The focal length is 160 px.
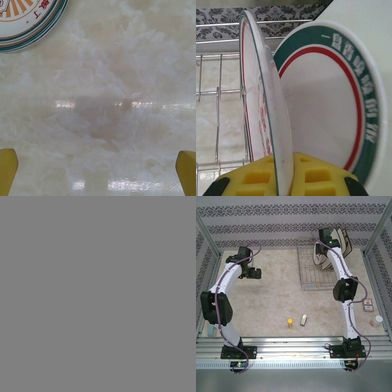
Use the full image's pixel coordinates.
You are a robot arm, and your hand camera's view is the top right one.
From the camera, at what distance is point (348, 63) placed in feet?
0.400

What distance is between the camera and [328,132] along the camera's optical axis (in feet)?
0.457

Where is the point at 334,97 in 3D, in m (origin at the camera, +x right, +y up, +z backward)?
(0.034, 0.001, -0.137)

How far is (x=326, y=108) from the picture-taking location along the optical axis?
5.66 inches

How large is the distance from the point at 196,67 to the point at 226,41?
71 mm

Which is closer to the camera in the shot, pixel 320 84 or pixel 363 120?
pixel 363 120

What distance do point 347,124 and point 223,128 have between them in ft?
0.637

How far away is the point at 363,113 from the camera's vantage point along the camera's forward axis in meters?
0.111

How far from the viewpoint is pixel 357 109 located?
116 mm

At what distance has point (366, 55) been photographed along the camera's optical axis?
10.5cm

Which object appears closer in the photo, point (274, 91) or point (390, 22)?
point (274, 91)

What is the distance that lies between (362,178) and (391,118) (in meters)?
0.046

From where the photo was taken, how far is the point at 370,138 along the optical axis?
0.103 metres

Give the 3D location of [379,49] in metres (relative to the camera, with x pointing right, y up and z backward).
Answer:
(0.063, 0.035, -0.123)

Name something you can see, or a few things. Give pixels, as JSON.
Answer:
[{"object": "upright round plate", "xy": [267, 123]}]

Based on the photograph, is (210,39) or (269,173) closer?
(269,173)

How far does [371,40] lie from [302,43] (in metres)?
0.065

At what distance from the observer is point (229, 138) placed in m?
0.240
